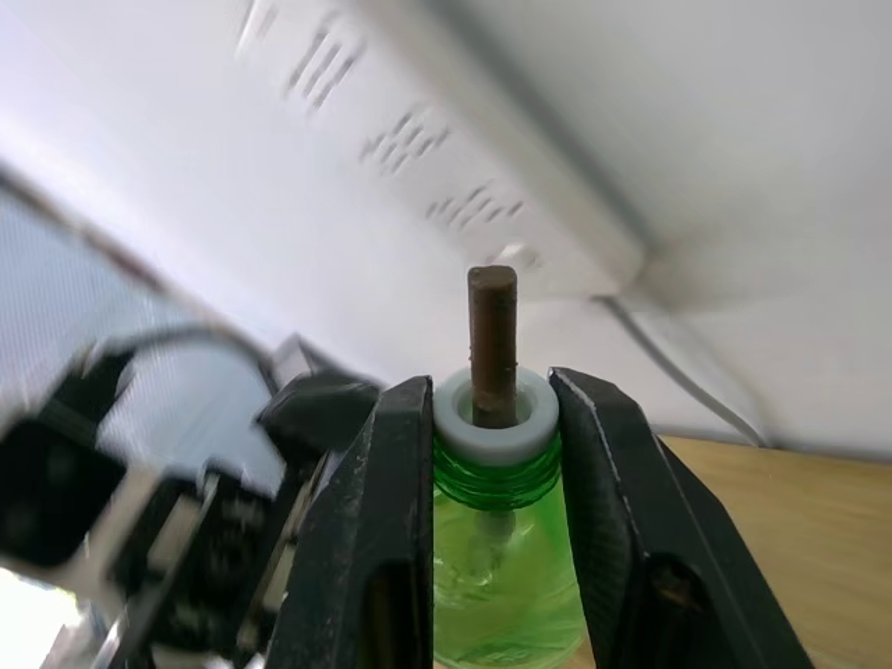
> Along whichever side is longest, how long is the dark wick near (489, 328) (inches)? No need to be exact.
1 in.
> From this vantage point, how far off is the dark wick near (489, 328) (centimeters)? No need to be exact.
8 cm.
